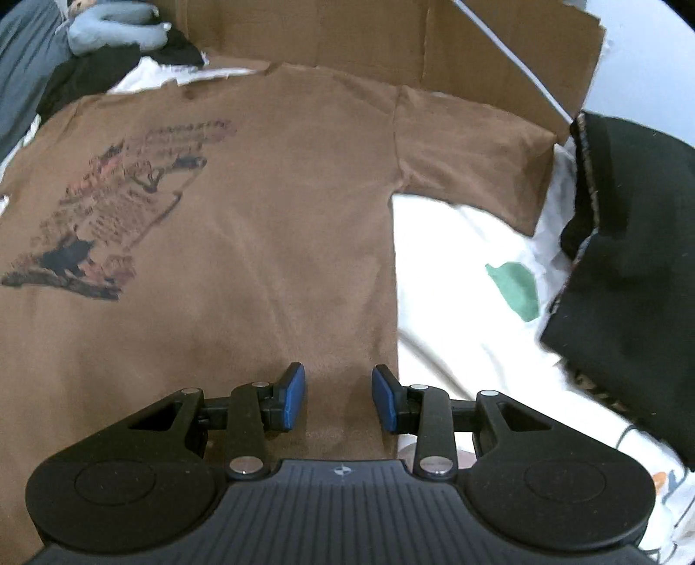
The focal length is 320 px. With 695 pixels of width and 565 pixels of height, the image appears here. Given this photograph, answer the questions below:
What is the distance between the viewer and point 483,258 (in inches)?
8.73

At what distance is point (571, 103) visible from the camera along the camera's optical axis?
286mm

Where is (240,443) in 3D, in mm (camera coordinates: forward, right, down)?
(62, -22, 33)

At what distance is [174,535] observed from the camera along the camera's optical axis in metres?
0.033

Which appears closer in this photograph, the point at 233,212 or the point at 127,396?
the point at 127,396

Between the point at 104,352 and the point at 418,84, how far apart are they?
1.712ft

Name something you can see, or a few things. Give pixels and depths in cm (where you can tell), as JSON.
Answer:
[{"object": "white sheet", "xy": [452, 278], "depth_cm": 21.0}, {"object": "black cloth", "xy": [639, 244]}, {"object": "brown T-shirt", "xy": [269, 226], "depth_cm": 22.8}]

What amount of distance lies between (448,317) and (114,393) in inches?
8.28

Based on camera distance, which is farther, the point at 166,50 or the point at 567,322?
the point at 166,50

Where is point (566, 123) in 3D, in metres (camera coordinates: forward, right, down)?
(0.307, 0.300, -0.223)

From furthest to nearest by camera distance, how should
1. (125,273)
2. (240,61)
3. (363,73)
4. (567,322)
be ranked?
(240,61), (363,73), (125,273), (567,322)

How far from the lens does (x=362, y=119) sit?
322 mm

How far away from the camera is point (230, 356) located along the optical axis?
171 millimetres

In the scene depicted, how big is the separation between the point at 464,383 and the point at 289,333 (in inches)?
4.11

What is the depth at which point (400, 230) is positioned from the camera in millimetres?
235

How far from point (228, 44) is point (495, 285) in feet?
2.513

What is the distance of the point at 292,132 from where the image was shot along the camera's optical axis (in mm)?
303

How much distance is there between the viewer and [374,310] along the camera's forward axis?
192mm
